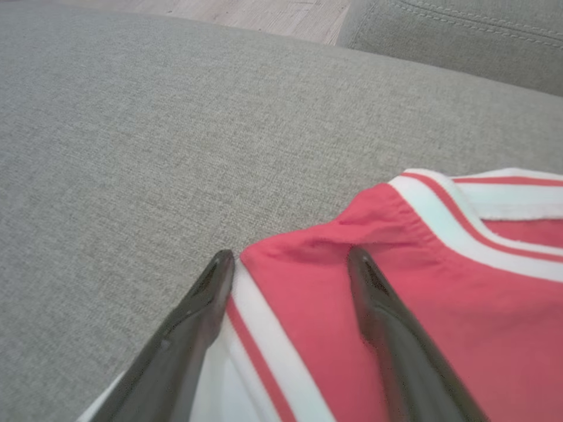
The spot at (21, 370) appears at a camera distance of 8.7cm.
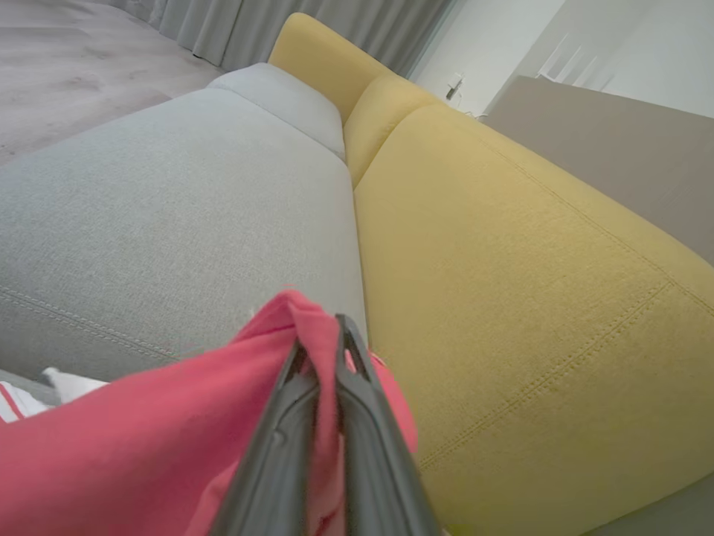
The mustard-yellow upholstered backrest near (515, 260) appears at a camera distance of 44.3cm.
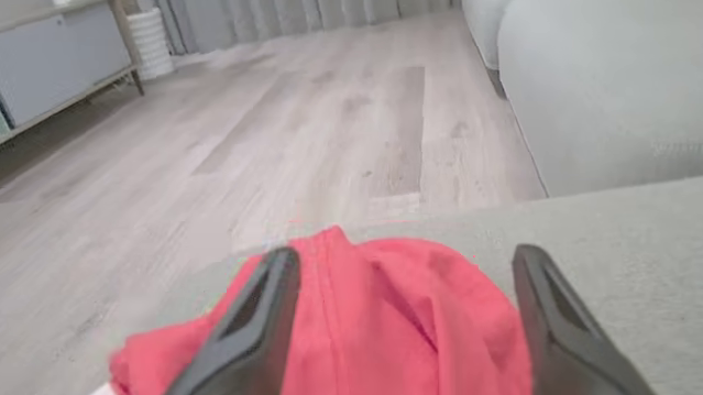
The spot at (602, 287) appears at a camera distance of 30.2cm.
